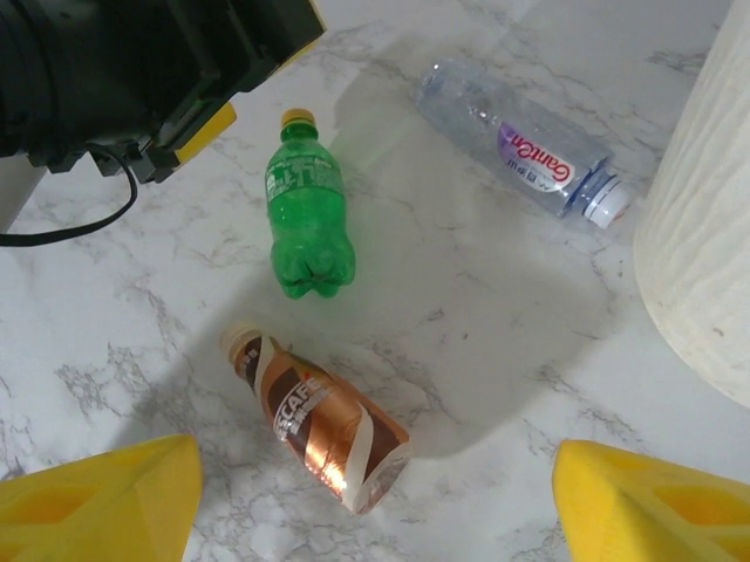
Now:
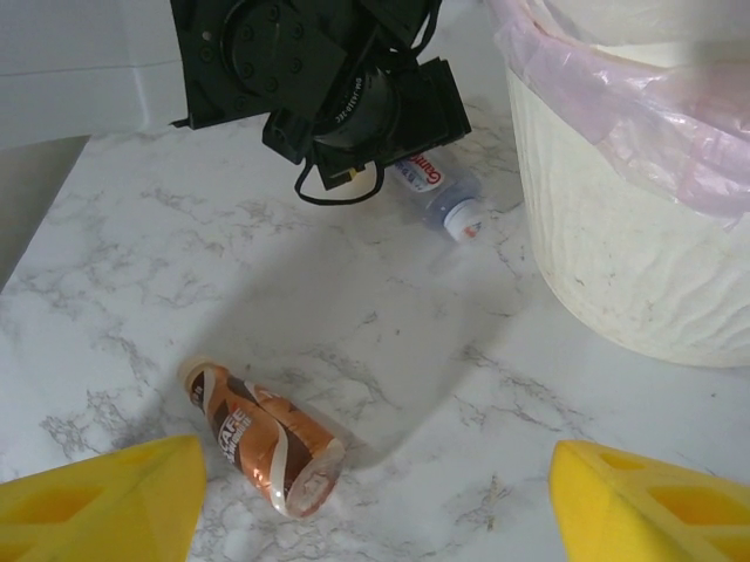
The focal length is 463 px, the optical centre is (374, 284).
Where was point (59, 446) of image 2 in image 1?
[75, 400]
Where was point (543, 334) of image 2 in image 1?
[634, 366]
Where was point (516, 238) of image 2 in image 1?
[615, 249]
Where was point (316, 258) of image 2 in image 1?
[378, 235]
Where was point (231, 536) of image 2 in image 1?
[259, 530]
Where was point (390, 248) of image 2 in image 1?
[466, 238]
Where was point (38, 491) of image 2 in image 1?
on the gripper
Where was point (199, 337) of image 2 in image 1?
[237, 305]
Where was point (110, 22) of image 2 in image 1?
out of view
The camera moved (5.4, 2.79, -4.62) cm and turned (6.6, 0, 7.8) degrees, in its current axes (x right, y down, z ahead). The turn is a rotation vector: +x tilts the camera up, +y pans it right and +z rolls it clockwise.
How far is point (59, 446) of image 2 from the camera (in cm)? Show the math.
Same point in image 1: (75, 400)
Lens distortion: small
Corrected for the turn = (75, 400) rotated by (-6.6, 0, -7.8) degrees = (85, 500)
Parallax in y = 500 - 446 = 54 px
Pixels from centre = 500 - 284 = 216 px
Depth = (focal length * move down - pixels from centre * move ahead) / parallax = (463 * 2.79 - 216 * (-4.62)) / 54 = (1291.77 - (-997.92)) / 54 = 2289.69 / 54 = 42.4 cm
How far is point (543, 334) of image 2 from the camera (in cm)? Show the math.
Same point in image 1: (634, 366)
Lens distortion: small
Corrected for the turn = (634, 366) rotated by (-6.6, 0, -7.8) degrees = (653, 385)
Parallax in x = 653 - 543 = 110 px
Pixels from centre = 653 - 374 = 279 px
Depth = (focal length * move right - pixels from centre * move ahead) / parallax = (463 * 5.4 - 279 * (-4.62)) / 110 = (2500.2 - (-1288.98)) / 110 = 3789.18 / 110 = 34.4 cm
